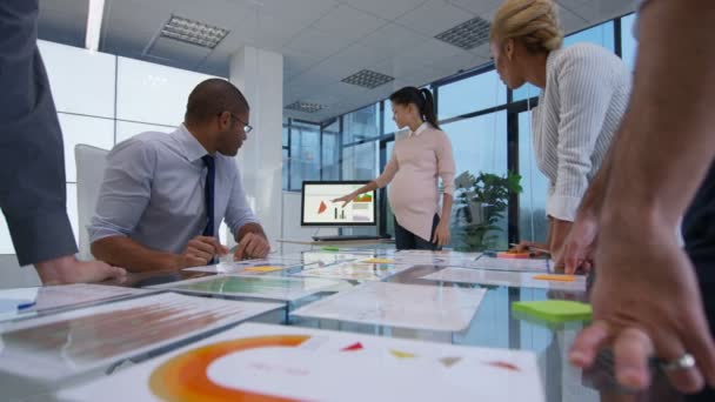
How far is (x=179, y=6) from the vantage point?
3611 millimetres

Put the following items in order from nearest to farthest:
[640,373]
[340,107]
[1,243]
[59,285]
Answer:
1. [640,373]
2. [59,285]
3. [1,243]
4. [340,107]

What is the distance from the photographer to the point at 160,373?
302 mm

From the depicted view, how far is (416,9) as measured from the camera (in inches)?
145

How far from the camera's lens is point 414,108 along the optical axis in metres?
2.41

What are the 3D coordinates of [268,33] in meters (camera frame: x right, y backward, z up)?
(-0.93, -4.18, 1.76)

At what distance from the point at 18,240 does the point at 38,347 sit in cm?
47

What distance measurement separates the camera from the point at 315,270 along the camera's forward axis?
3.16 feet

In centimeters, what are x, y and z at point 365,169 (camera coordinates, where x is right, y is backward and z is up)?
(12, -645, 50)

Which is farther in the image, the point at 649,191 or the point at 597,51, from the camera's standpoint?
the point at 597,51

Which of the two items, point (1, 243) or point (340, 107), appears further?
point (340, 107)

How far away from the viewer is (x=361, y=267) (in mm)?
1025

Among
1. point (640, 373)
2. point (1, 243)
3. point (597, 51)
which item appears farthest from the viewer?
point (1, 243)

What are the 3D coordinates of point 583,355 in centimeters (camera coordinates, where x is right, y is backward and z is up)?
(15, -27, -10)

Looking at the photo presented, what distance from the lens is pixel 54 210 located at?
0.76 metres

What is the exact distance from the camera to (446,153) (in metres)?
2.36

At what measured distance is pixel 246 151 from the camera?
455cm

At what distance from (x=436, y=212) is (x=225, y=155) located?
1.25 meters

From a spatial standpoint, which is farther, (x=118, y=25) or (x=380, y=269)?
(x=118, y=25)

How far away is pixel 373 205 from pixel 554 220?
2.46 meters

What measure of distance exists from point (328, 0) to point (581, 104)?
3.01m

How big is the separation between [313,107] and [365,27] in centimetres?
263

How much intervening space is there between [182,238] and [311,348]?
1305 millimetres
